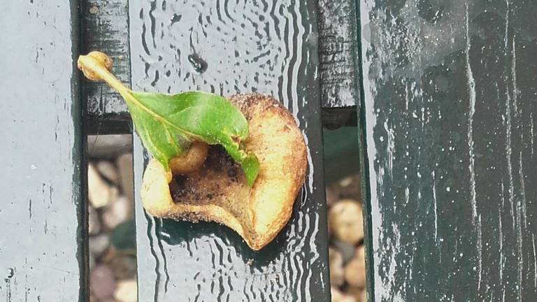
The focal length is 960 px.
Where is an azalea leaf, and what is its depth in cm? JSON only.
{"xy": [179, 119], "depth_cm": 26.0}
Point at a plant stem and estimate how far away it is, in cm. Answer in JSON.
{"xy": [101, 70], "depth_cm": 25.9}
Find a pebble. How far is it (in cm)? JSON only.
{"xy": [126, 175], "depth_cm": 46.7}
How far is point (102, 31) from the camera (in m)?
0.304
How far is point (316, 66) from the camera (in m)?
0.304
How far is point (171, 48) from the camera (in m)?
0.303
